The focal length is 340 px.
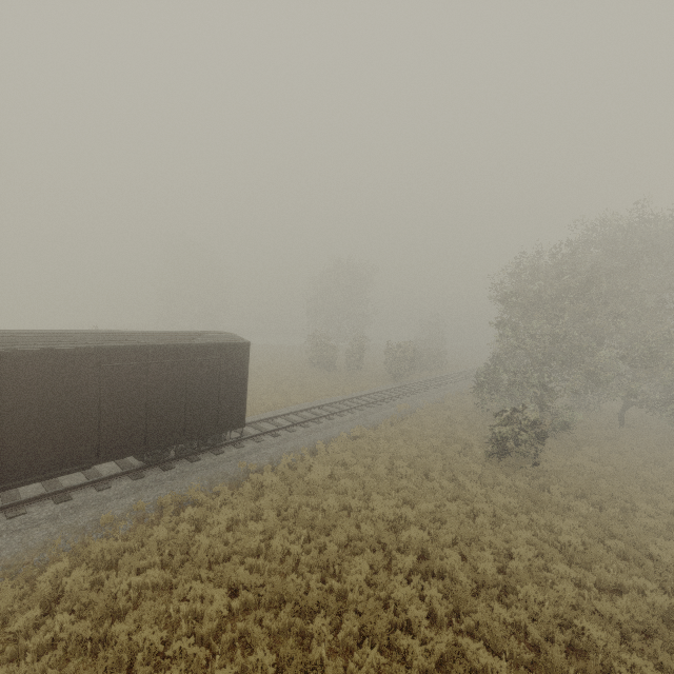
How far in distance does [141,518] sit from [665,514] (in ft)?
61.1

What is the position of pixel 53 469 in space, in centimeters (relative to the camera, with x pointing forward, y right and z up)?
(945, -795, -370)

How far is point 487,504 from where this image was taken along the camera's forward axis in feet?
39.4

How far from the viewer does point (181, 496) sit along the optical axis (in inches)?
450

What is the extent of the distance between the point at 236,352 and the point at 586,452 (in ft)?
63.9

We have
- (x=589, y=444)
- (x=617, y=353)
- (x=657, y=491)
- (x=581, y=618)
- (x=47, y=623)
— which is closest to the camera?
(x=47, y=623)

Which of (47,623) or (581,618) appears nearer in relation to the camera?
(47,623)

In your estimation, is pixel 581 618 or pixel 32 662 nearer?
pixel 32 662

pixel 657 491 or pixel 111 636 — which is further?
pixel 657 491

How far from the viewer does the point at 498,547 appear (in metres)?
10.3

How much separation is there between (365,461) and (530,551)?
22.6ft

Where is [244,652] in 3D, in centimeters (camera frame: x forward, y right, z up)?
(691, -189, -647)

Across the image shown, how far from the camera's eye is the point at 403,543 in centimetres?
1018

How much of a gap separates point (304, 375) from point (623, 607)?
27.0 metres

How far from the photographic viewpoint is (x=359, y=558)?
30.7ft

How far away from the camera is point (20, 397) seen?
8.73 m

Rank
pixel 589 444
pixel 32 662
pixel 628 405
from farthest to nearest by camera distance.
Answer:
1. pixel 628 405
2. pixel 589 444
3. pixel 32 662

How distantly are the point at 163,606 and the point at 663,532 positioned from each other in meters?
15.9

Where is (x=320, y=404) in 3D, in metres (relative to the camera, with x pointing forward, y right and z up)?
(21.78, -1.06, -4.39)

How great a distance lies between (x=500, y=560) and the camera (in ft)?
32.7

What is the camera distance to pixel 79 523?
31.3ft
